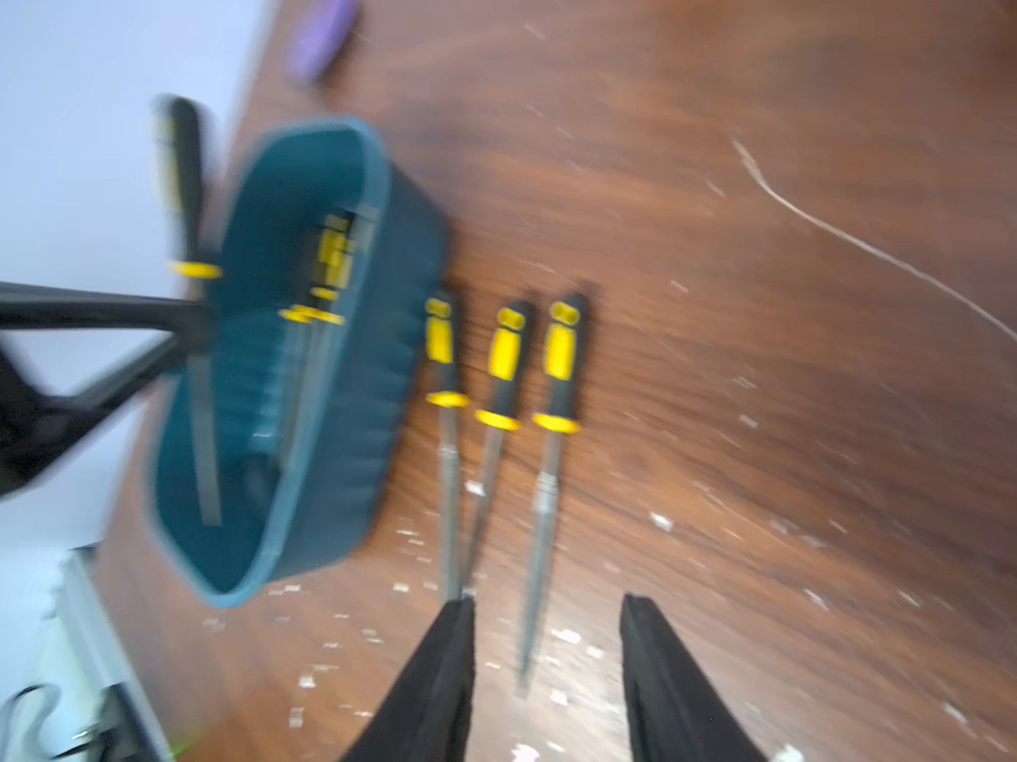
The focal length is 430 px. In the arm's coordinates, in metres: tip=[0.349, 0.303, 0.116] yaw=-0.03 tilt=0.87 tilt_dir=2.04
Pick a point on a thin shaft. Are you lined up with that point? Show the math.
Thin shaft: at (545, 485)
Going straight down, the gripper lands at: (659, 574)
Error right in the picture ≈ -0.050 m
Error up in the picture ≈ 0.035 m
Picture right, in the arm's axes = (cos(yaw), sin(yaw)) = (cos(-0.03), sin(-0.03)) = (1.000, -0.030)
Picture up, in the arm's axes = (-sin(yaw), cos(yaw)) = (0.030, 1.000)
Move = error right × picture right + error up × picture up = -0.050 × (1.000, -0.030) + 0.035 × (0.030, 1.000) = (-0.049, 0.037) m
Goal = tip + move = (0.349, 0.303) + (-0.049, 0.037) = (0.300, 0.340) m
Length of the move = √((-0.049)² + 0.037²) = 0.061 m
Lined up (within 0.02 m)? 0.061 ≥ 0.02, so no
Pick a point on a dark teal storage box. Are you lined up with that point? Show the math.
Dark teal storage box: at (298, 515)
Going straight down, the gripper lands at: (659, 574)
Error right in the picture ≈ -0.156 m
Error up in the picture ≈ 0.020 m
Picture right, in the arm's axes = (cos(yaw), sin(yaw)) = (cos(-0.03), sin(-0.03)) = (1.000, -0.030)
Picture up, in the arm's axes = (-sin(yaw), cos(yaw)) = (0.030, 1.000)
Move = error right × picture right + error up × picture up = -0.156 × (1.000, -0.030) + 0.020 × (0.030, 1.000) = (-0.155, 0.025) m
Goal = tip + move = (0.349, 0.303) + (-0.155, 0.025) = (0.194, 0.328) m
Length of the move = √((-0.155)² + 0.025²) = 0.157 m
Lined up (within 0.02 m)? 0.157 ≥ 0.02, so no
